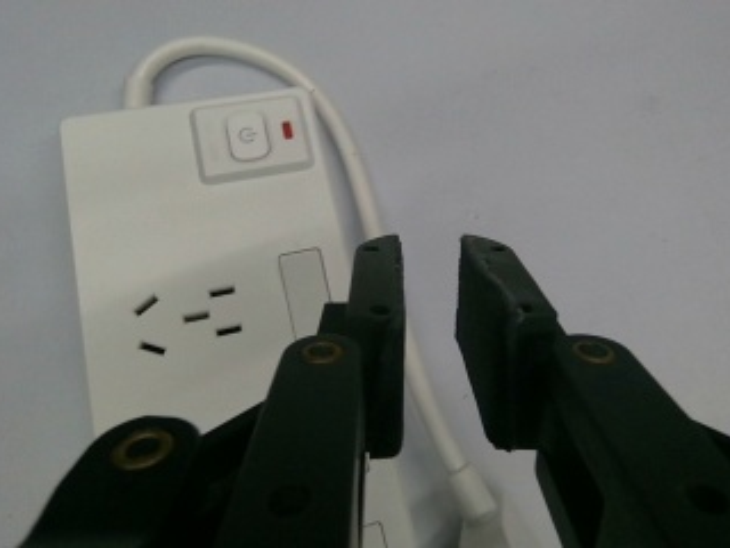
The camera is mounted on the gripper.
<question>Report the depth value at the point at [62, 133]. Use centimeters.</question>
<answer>17.0cm.</answer>
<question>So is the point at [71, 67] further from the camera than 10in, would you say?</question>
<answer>No.</answer>
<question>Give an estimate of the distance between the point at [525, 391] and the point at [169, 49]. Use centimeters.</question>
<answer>19.1cm.</answer>
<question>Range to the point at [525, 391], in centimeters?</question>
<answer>7.8cm.</answer>
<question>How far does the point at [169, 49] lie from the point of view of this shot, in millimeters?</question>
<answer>199mm.</answer>
